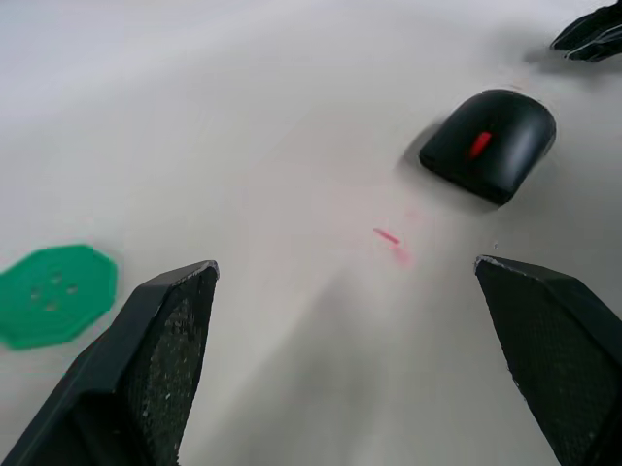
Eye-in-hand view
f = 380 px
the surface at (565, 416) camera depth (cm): 6.8
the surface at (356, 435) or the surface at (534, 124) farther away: surface at (534, 124)
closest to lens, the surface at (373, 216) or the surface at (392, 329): surface at (392, 329)
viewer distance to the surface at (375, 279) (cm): 17.8
